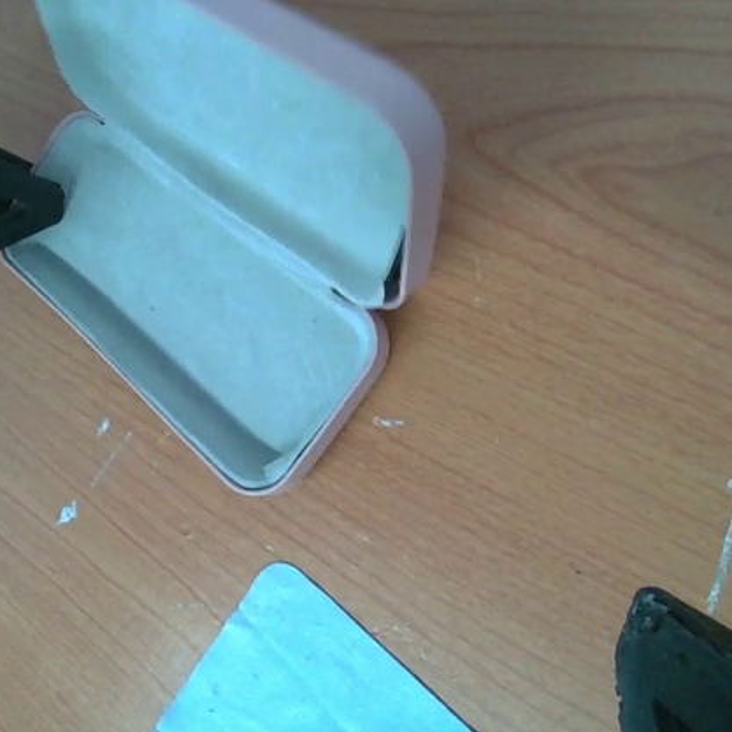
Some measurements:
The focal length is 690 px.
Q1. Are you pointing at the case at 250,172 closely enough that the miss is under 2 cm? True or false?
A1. False.

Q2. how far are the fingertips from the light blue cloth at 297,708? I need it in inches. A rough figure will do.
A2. 5 in.

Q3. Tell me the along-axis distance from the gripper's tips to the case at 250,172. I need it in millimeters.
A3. 160 mm.

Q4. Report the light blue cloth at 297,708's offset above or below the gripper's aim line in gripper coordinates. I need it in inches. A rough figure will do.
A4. 5 in down.

